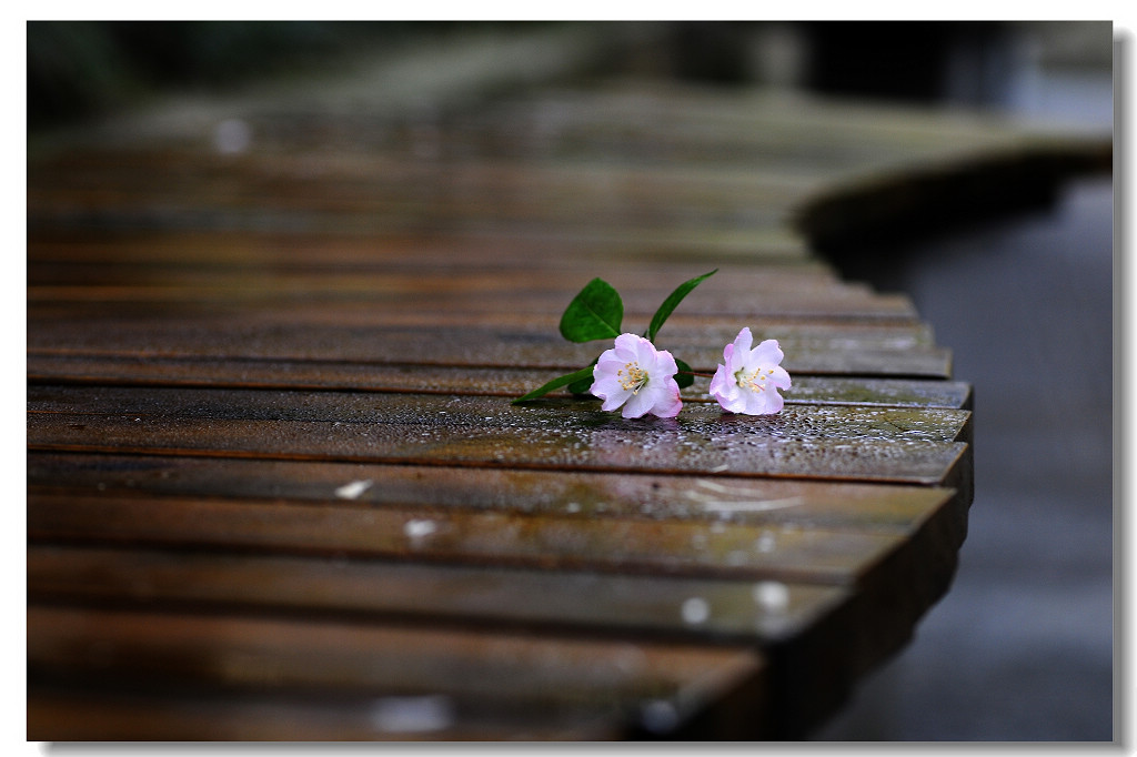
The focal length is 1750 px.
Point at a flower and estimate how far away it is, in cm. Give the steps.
Location: (751, 376)
Endpoints: (745, 413), (750, 330)
Span in the image = √((750 - 745)² + (413 - 330)²) = 83 px
True span ≈ 3.8 cm
Distance from the camera = focal length · true span / span in the image = 1750 · 3.8 / 83 = 80.1 cm
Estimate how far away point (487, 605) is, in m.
0.630
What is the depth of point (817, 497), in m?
0.705
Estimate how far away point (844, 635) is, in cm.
63.6
